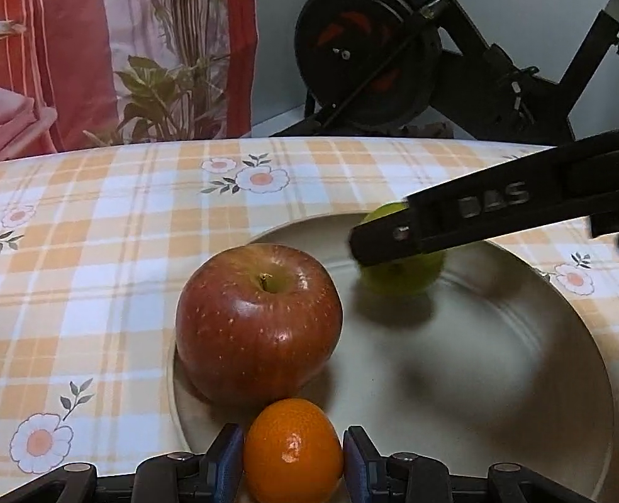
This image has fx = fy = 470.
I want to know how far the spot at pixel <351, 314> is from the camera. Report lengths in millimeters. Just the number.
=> 231
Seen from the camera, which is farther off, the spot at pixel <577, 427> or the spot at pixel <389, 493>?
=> spot at pixel <577, 427>
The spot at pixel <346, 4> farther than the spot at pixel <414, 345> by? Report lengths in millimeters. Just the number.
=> 978
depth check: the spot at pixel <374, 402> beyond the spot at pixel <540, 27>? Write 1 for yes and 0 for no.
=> 0
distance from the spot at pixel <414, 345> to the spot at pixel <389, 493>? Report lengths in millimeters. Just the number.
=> 126
